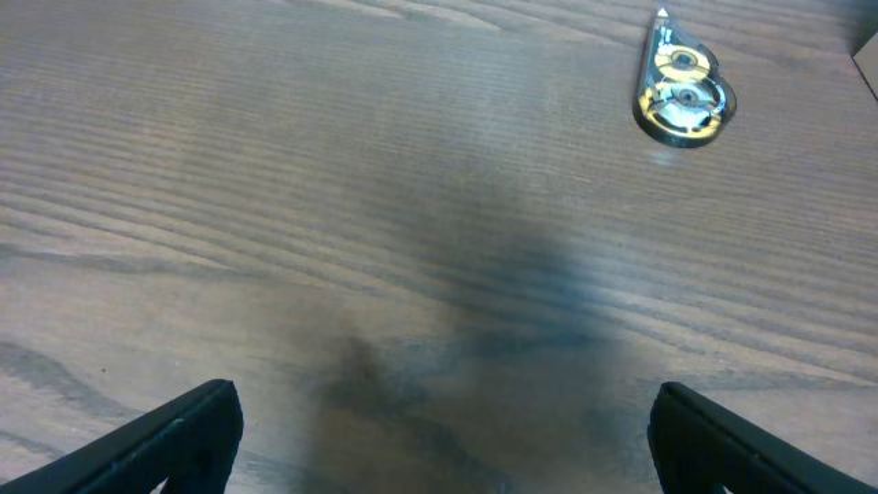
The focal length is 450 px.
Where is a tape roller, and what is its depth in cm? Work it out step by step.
Pixel: (683, 98)
Edges: (643, 59), (719, 130)
Span in pixels = √((719 - 643)² + (130 - 59)²) = 104 px
Physical span ≈ 5.7 cm
Distance from the camera = focal length · physical span / span in pixels = 450 · 5.7 / 104 = 24.7 cm
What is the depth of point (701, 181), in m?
0.22
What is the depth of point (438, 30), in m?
0.27
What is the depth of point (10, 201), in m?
0.21
